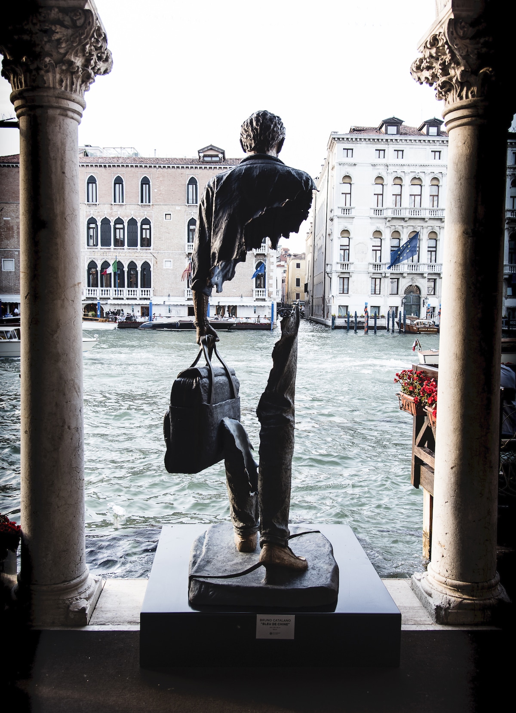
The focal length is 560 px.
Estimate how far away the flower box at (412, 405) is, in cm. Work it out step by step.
Endpoints: (395, 393), (424, 415)
True span: about 23.2 cm
Span in pixels = sqrt((424 - 395)^2 + (415 - 393)^2) = 36 px
Distance from the camera = focal length * true span / span in pixels = 560 * 23.2 / 36 = 360.9 cm
